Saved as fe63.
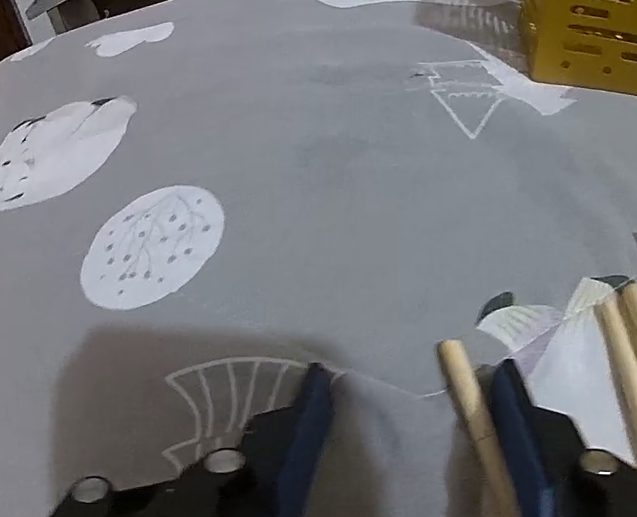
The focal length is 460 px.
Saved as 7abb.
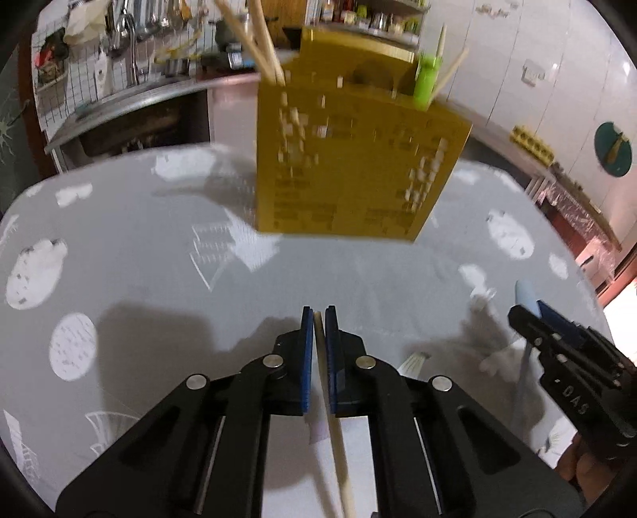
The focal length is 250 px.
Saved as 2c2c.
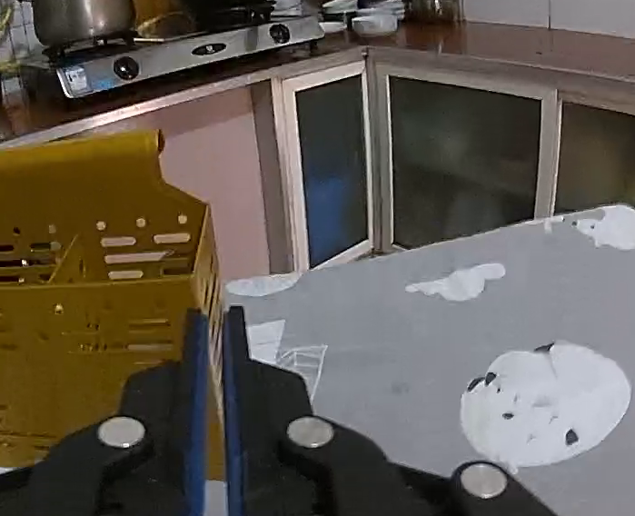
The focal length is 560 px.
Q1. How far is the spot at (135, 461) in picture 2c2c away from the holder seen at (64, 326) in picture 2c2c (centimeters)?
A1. 17.0

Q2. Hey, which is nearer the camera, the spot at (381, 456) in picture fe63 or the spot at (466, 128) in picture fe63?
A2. spot at (381, 456) in picture fe63

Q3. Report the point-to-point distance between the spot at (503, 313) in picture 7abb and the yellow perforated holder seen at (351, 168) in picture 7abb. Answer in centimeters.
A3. 19.9

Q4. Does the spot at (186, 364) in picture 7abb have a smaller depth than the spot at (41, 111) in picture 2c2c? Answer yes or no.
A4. yes

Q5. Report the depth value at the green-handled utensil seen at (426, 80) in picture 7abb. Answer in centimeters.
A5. 15.8

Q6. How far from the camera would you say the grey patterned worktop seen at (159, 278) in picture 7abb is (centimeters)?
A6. 15.9

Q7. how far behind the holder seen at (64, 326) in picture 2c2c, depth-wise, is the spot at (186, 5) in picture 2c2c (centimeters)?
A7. 111.9

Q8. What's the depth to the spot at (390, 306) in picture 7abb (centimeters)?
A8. 17.7

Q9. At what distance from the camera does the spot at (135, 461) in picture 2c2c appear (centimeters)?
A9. 7.6

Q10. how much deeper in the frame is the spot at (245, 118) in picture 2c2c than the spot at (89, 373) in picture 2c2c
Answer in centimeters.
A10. 105.6

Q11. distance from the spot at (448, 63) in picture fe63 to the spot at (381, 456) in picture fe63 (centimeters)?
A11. 18.6

